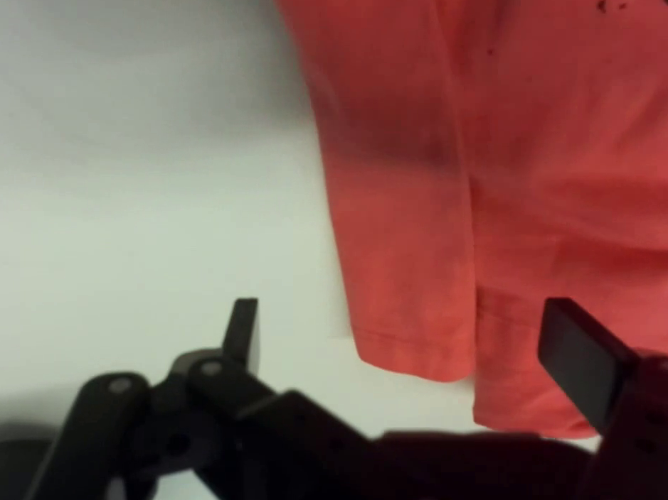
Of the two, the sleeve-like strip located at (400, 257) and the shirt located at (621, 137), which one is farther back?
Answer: the sleeve-like strip
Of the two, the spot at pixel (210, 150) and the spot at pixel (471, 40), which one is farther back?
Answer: the spot at pixel (210, 150)
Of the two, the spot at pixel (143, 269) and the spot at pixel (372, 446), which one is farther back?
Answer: the spot at pixel (143, 269)
